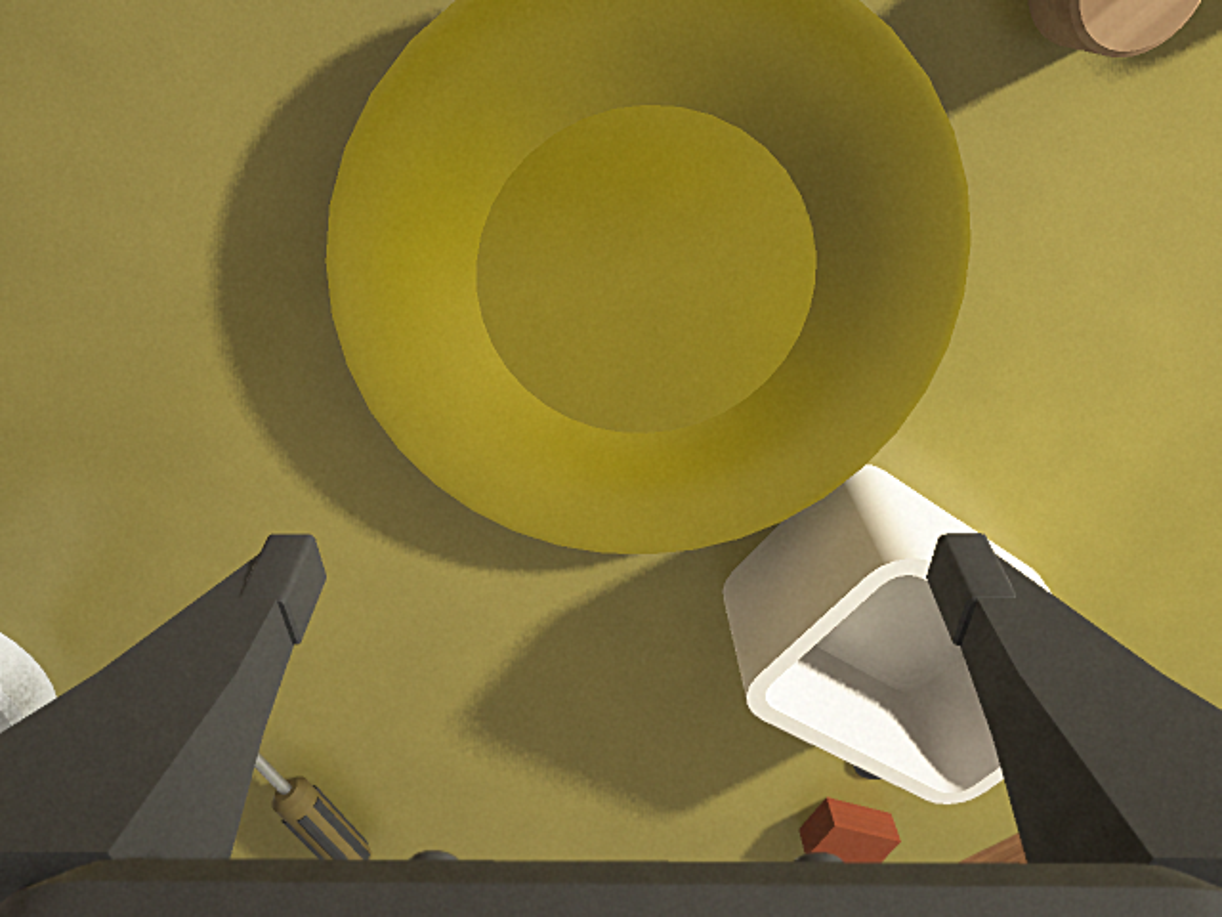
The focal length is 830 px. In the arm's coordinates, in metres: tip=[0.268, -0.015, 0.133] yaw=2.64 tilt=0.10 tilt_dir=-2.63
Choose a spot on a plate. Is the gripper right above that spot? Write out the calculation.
Plate: pixel (648, 260)
Spot straight below the gripper: (603, 299)
Error right in the image: about 0.013 m
Error up in the image: about 0.010 m
Image right, in the arm's axes = (cos(yaw), sin(yaw)) = (cos(2.64), sin(2.64)) = (-0.877, 0.481)
Image up, in the arm's axes = (-sin(yaw), cos(yaw)) = (-0.481, -0.877)
Move = error right * image right + error up * image up = 0.013 * (-0.877, 0.481) + 0.010 * (-0.481, -0.877) = (-0.016, -0.003) m
Goal = tip + move = (0.268, -0.015) + (-0.016, -0.003) = (0.252, -0.018) m
Distance to move = sqrt((-0.016)^2 + (-0.003)^2) = 0.016 m
Lined up (within 0.02 m)? 0.016 < 0.02, so yes
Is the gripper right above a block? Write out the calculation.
Block: pixel (850, 831)
Spot straight below the gripper: (603, 299)
Error right in the image: about 0.103 m
Error up in the image: about -0.239 m
Image right, in the arm's axes = (cos(yaw), sin(yaw)) = (cos(2.64), sin(2.64)) = (-0.877, 0.481)
Image up, in the arm's axes = (-sin(yaw), cos(yaw)) = (-0.481, -0.877)
Move = error right * image right + error up * image up = 0.103 * (-0.877, 0.481) + (-0.239) * (-0.481, -0.877) = (0.025, 0.259) m
Goal = tip + move = (0.268, -0.015) + (0.025, 0.259) = (0.293, 0.244) m
Distance to move = sqrt(0.025^2 + 0.259^2) = 0.260 m
Lined up (within 0.02 m)? 0.260 >= 0.02, so no
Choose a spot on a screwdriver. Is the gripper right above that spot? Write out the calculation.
Screwdriver: pixel (314, 816)
Spot straight below the gripper: (603, 299)
Error right in the image: about -0.121 m
Error up in the image: about -0.214 m
Image right, in the arm's axes = (cos(yaw), sin(yaw)) = (cos(2.64), sin(2.64)) = (-0.877, 0.481)
Image up, in the arm's axes = (-sin(yaw), cos(yaw)) = (-0.481, -0.877)
Move = error right * image right + error up * image up = -0.121 * (-0.877, 0.481) + (-0.214) * (-0.481, -0.877) = (0.209, 0.129) m
Goal = tip + move = (0.268, -0.015) + (0.209, 0.129) = (0.477, 0.114) m
Distance to move = sqrt(0.209^2 + 0.129^2) = 0.246 m
Lined up (within 0.02 m)? 0.246 >= 0.02, so no
